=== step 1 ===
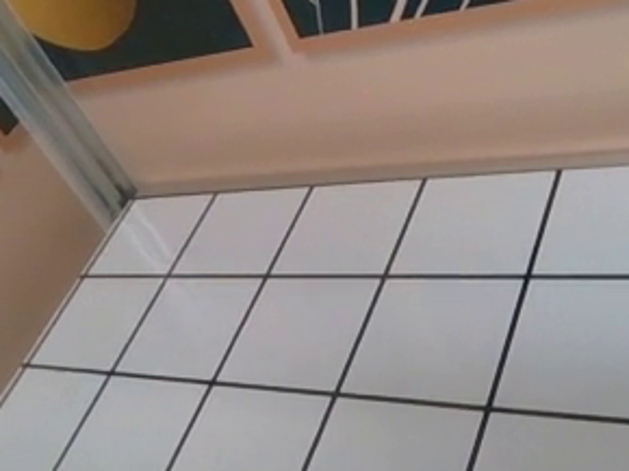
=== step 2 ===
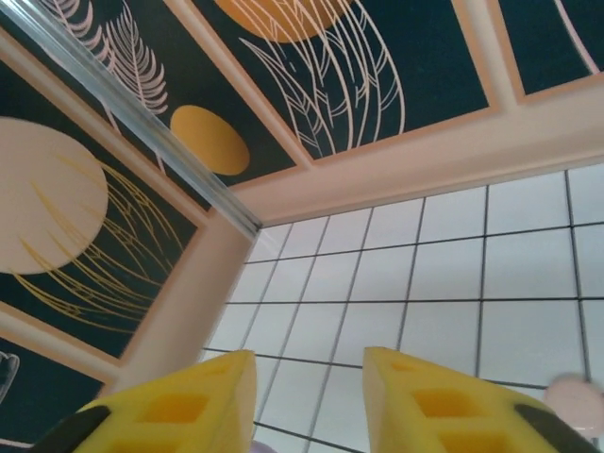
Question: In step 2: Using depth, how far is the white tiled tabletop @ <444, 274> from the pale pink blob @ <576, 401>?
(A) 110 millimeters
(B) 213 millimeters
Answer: (B) 213 millimeters

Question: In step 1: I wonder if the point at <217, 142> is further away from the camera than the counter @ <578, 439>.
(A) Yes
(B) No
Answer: (A) Yes

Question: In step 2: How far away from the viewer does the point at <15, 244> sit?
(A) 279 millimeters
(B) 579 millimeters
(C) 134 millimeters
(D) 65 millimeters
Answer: (B) 579 millimeters

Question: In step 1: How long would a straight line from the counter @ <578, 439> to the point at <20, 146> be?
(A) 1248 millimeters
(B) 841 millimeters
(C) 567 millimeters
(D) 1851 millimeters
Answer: (C) 567 millimeters

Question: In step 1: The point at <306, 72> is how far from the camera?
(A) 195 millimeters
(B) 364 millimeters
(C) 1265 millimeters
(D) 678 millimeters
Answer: (D) 678 millimeters

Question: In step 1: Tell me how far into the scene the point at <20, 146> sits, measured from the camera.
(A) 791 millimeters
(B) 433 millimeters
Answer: (A) 791 millimeters

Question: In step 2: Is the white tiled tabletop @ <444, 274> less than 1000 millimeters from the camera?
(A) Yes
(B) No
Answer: (A) Yes

